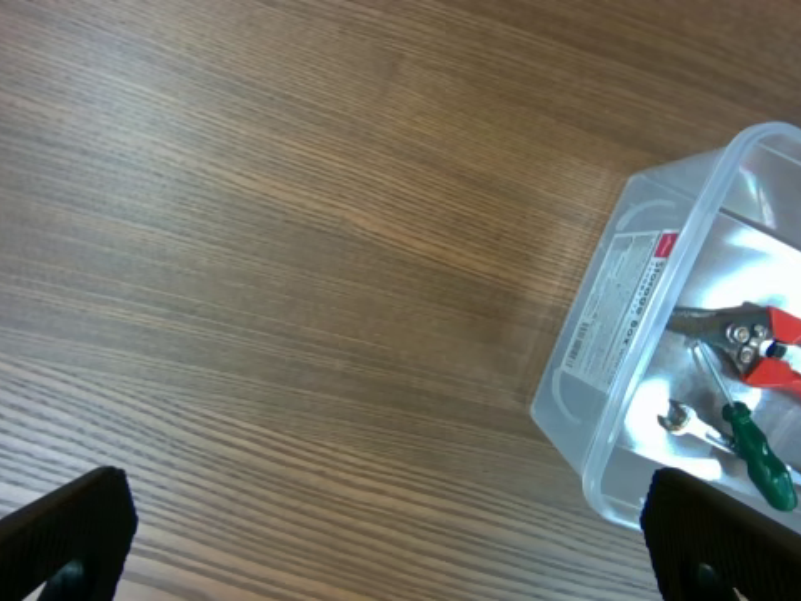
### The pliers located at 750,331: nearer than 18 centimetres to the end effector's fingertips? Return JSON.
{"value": false}

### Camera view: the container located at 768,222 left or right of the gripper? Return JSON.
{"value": "right"}

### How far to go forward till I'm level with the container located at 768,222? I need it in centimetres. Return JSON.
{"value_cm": 25.3}

